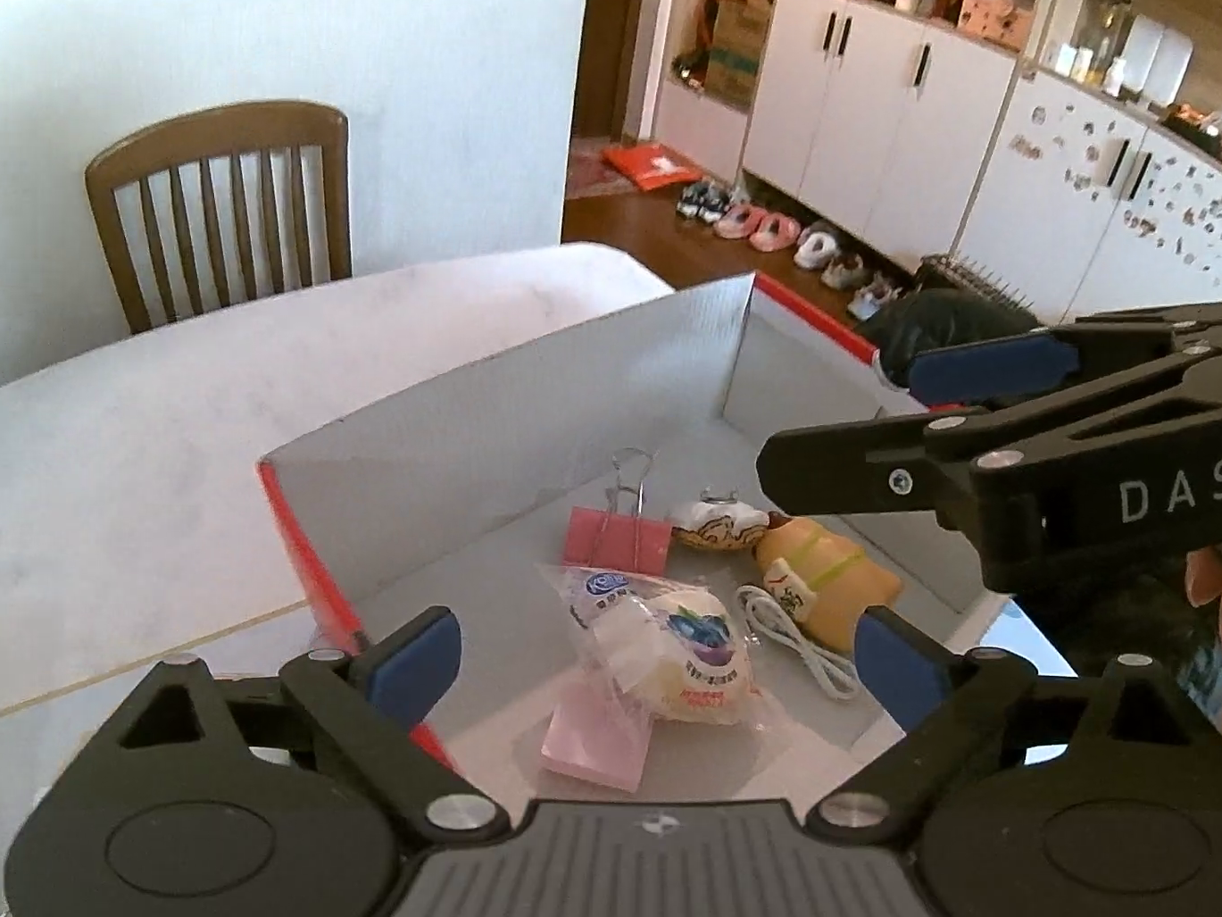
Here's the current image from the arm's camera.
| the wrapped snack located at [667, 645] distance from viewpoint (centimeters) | 24.7 |
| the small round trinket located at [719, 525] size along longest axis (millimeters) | 50 |
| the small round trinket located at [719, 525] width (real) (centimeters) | 2.7 |
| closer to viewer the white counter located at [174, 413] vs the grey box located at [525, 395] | grey box |
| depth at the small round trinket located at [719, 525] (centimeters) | 31.6 |
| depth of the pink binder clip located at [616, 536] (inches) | 13.0 |
